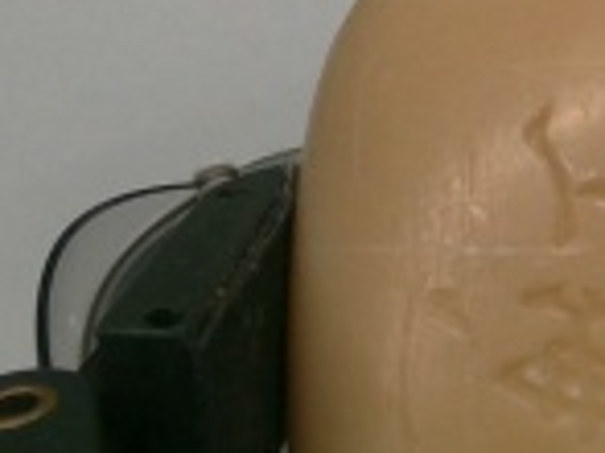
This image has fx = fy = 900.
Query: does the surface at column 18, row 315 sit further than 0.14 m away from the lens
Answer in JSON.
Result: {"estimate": true}
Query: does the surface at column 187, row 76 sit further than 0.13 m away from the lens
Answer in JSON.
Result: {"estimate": true}
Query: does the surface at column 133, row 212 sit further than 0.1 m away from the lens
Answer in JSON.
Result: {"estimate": true}
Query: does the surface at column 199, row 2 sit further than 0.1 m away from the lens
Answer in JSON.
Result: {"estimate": true}
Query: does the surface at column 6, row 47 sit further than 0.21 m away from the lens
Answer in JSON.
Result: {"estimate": true}
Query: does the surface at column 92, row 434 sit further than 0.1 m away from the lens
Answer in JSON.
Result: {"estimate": false}
